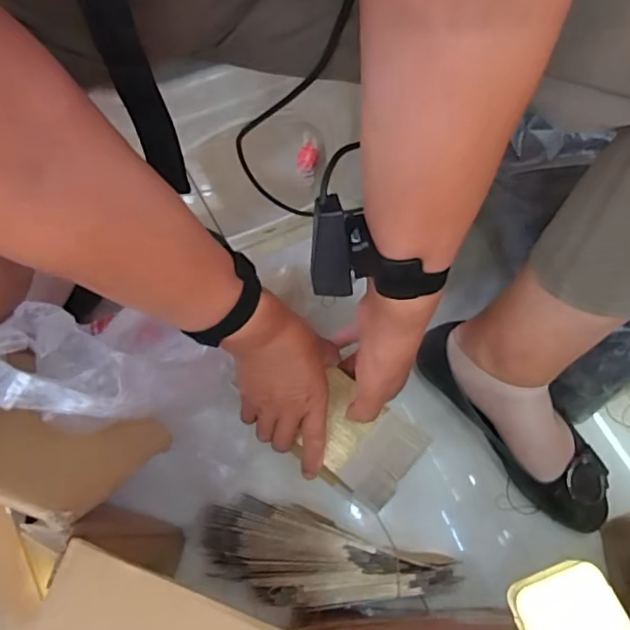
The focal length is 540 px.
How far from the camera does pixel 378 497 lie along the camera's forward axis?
1.630 ft

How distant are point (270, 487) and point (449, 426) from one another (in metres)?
0.21

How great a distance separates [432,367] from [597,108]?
312mm

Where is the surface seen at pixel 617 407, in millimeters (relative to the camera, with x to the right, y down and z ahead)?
(341, 105, 591)

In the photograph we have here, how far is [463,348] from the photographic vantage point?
533 millimetres

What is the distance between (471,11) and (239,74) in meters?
0.25

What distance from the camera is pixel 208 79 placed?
0.44 m

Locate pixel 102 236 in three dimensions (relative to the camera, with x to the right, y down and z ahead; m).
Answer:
(-0.110, -0.040, 0.288)

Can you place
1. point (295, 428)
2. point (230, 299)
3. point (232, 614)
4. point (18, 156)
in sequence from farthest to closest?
point (295, 428), point (230, 299), point (232, 614), point (18, 156)

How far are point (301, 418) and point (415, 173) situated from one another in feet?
0.88

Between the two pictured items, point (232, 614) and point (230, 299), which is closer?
point (232, 614)

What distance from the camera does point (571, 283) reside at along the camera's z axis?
0.39m

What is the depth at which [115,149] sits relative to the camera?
0.29 metres

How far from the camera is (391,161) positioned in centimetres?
31.2

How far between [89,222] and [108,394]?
13.3 cm

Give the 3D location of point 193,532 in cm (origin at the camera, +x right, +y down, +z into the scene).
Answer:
(-12.7, 22.8, 56.2)

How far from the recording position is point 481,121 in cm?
27.2

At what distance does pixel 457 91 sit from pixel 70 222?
0.20 meters

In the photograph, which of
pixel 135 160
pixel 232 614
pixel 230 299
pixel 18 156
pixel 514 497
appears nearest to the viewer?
pixel 18 156

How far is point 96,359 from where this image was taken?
0.38 metres

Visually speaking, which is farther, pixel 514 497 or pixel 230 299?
pixel 514 497

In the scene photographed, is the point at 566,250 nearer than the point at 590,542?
Yes

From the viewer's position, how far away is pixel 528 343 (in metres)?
0.45
